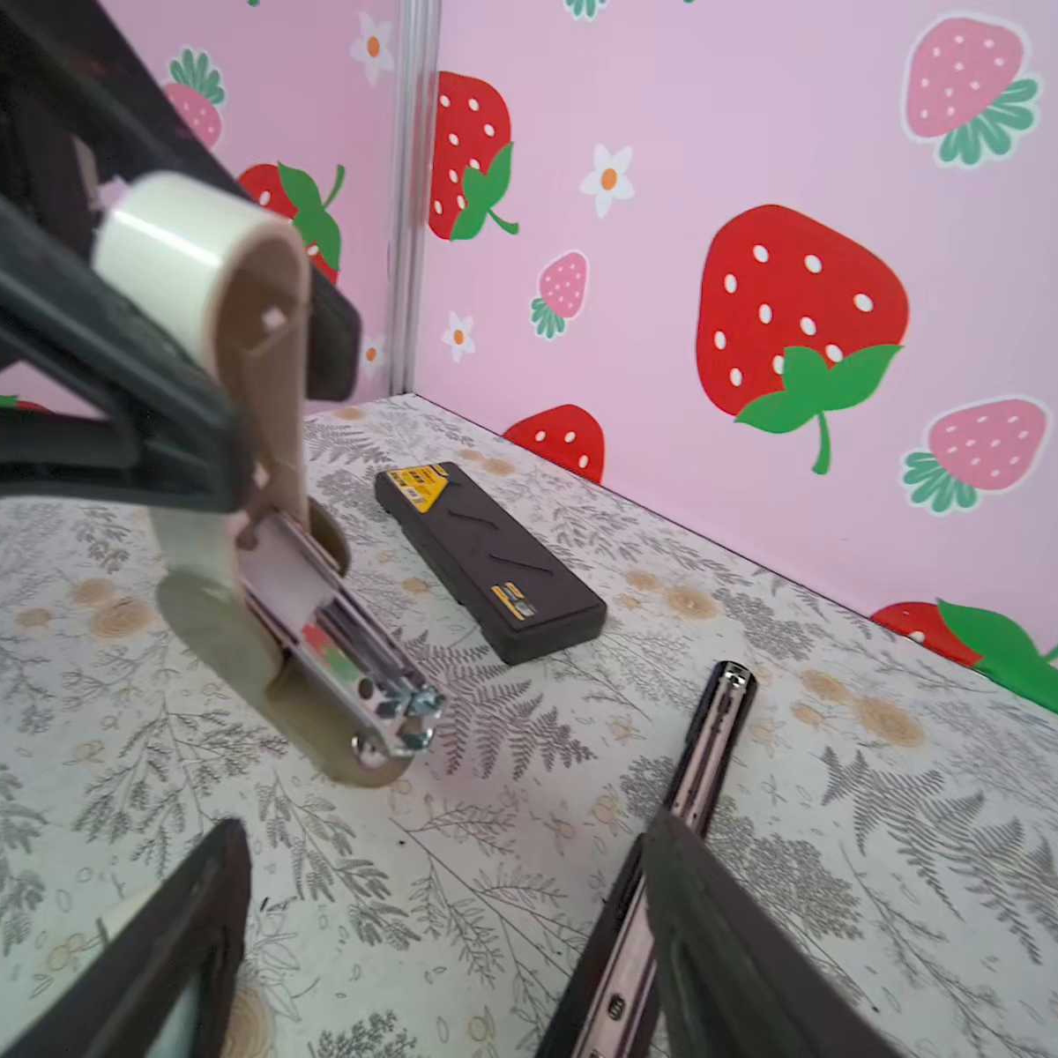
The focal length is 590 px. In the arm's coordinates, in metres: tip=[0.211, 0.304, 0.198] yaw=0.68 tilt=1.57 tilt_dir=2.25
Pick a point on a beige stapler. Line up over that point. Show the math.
Beige stapler: pixel (266, 349)
Spot straight below the gripper: below the image
Gap right in the image ≈ -0.030 m
Gap up in the image ≈ 0.015 m
Image right, in the arm's axes = (cos(yaw), sin(yaw)) = (cos(0.68), sin(0.68)) = (0.778, 0.629)
Image up, in the arm's axes = (-sin(yaw), cos(yaw)) = (-0.629, 0.778)
Move = gap right · image right + gap up · image up = -0.030 · (0.778, 0.629) + 0.015 · (-0.629, 0.778) = (-0.033, -0.007) m
Goal = tip + move = (0.211, 0.304) + (-0.033, -0.007) = (0.178, 0.297) m
Length of the move = √((-0.033)² + (-0.007)²) = 0.034 m
Already lined up (within 0.02 m)? 0.034 ≥ 0.02, so no
